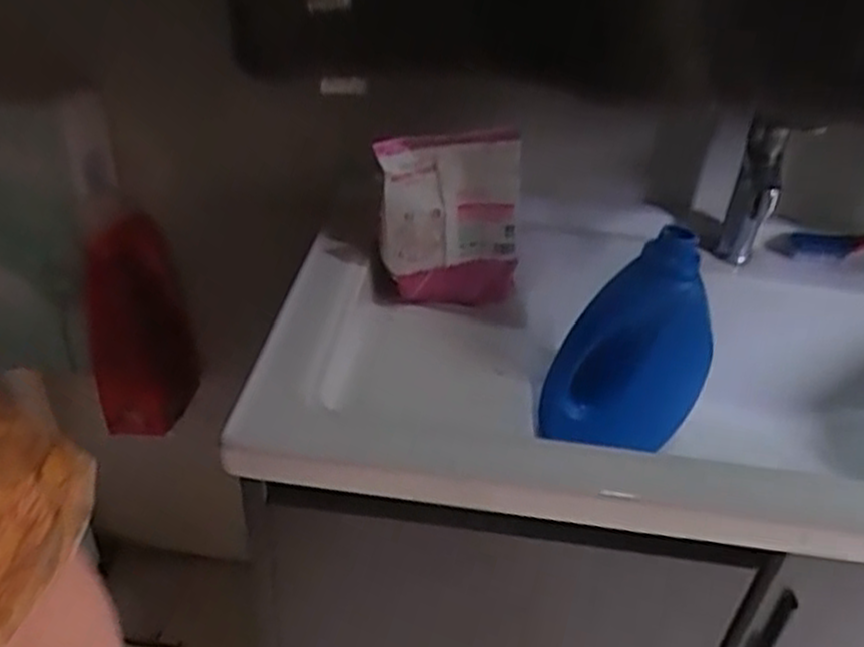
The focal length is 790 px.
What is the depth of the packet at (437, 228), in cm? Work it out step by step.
Edge pixels: (447, 135), (447, 303)
Physical span ≈ 19.0 cm
Apparent span = 303 - 135 = 168 px
Distance = focal length * physical span / apparent span = 790 * 19.0 / 168 = 89.3 cm
